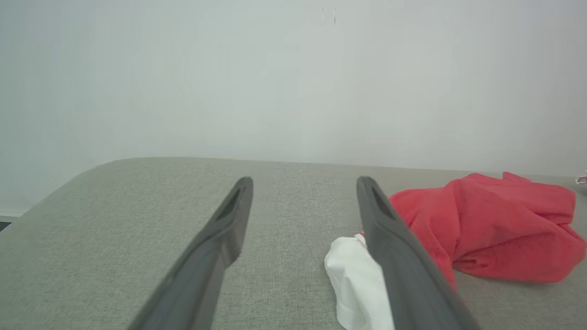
**whats closer to the camera pixel [137, 162] or pixel [185, 44]**
pixel [137, 162]

**Would you say pixel [364, 285] or pixel [143, 35] is farther from the camera?**
pixel [143, 35]

**Does pixel [307, 153] fall at a range of less than 28 cm from the camera?**
No.

**Can you tell how far pixel [372, 107] is from the camera? I need it in cm. Just the number.**
59.0

**Find the depth of pixel [476, 13]. I need it in cm. Just the number.**
52.0

